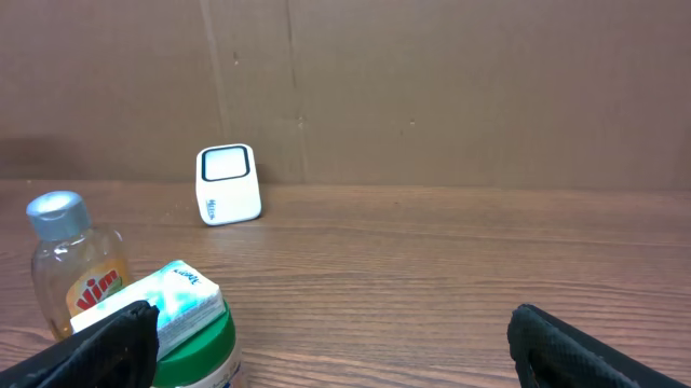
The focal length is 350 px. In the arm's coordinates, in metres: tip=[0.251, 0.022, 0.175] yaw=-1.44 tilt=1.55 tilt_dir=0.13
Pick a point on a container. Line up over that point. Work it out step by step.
Container: at (80, 271)
Spot straight below the gripper: below the image
Offset right in the image ≈ -0.190 m
Offset up in the image ≈ 0.126 m
Image right, in the arm's axes = (cos(yaw), sin(yaw)) = (cos(-1.44), sin(-1.44)) = (0.130, -0.991)
Image up, in the arm's axes = (-sin(yaw), cos(yaw)) = (0.991, 0.130)
Move = offset right * image right + offset up * image up = -0.190 * (0.130, -0.991) + 0.126 * (0.991, 0.130) = (0.100, 0.205) m
New position = tip + move = (0.251, 0.022) + (0.100, 0.205) = (0.351, 0.227) m
Length of the move = sqrt(0.100^2 + 0.205^2) = 0.228 m
Lined up before moving (within 0.02 m)? 0.228 >= 0.02, so no
